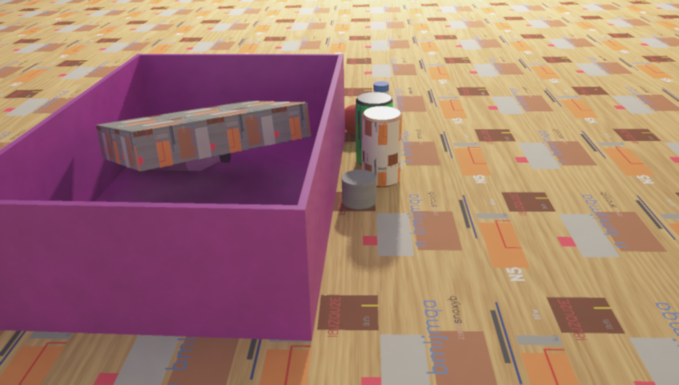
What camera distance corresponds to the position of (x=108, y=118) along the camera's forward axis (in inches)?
40.11

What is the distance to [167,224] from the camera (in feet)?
2.023

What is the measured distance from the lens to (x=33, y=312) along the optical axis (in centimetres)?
68.5

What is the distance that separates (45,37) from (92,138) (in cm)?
132.1

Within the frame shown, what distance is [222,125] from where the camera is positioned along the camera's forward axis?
2.807ft

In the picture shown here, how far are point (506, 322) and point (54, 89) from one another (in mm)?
1306

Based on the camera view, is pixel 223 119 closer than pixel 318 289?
No

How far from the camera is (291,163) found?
1.093 m

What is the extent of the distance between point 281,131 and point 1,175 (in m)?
0.379

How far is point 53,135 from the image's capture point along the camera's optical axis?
849mm

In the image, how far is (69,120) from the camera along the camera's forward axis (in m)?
0.892

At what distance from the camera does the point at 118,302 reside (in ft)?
2.197

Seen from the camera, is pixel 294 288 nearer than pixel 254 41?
Yes

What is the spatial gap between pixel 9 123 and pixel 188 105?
1.449 ft

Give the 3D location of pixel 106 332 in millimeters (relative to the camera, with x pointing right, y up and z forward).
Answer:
(-270, -162, 692)

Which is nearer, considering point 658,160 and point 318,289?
point 318,289

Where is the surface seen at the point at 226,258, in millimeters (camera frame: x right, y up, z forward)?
(-120, -70, 631)
